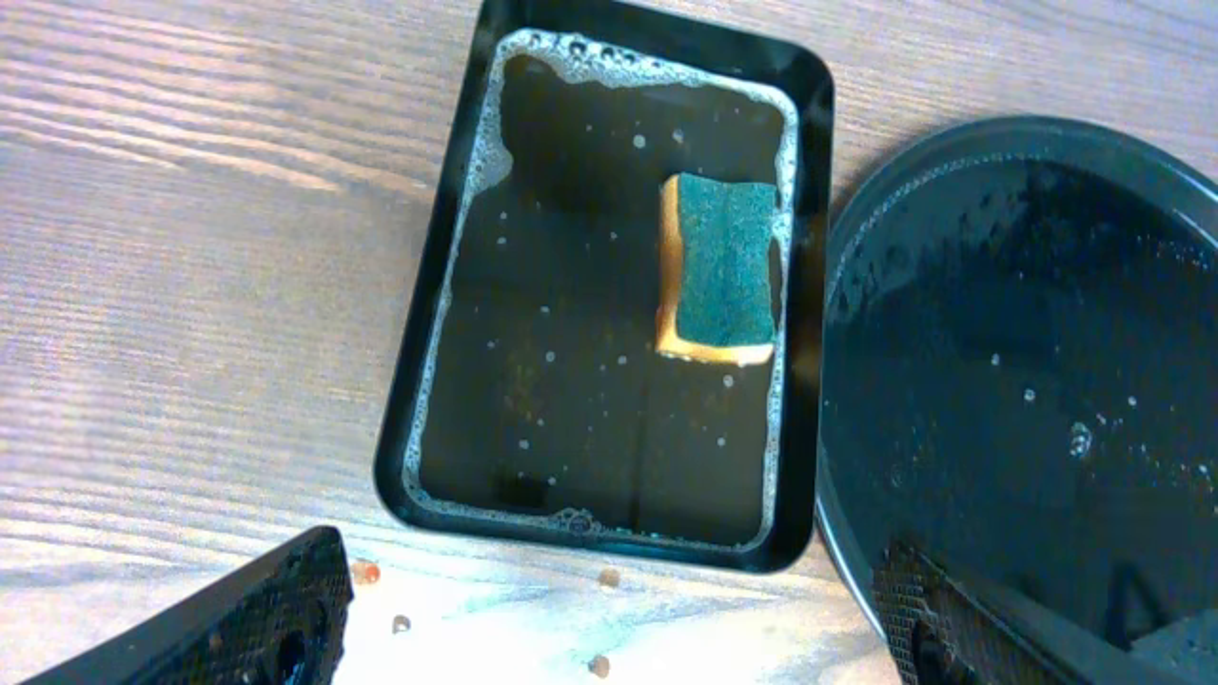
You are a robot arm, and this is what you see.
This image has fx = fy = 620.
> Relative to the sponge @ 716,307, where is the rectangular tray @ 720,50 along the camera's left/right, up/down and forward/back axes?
0.009 m to the right, 0.143 m up, 0.040 m forward.
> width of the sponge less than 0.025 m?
Nope.
